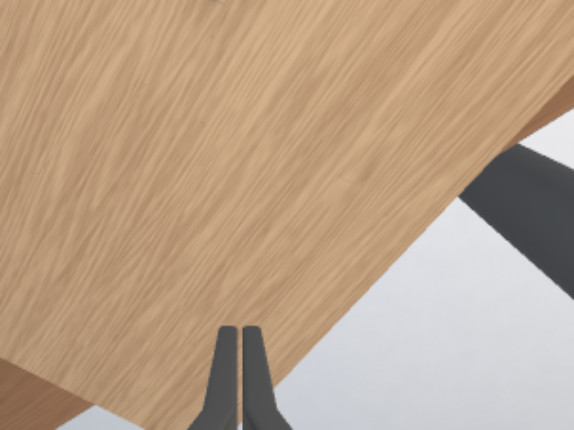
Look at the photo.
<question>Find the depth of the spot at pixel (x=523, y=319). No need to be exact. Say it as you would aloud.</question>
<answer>one hundred fourteen centimetres</answer>
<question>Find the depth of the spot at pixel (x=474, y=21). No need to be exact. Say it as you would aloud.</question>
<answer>twenty-six centimetres</answer>
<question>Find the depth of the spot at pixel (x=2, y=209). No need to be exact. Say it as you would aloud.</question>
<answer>twenty-eight centimetres</answer>
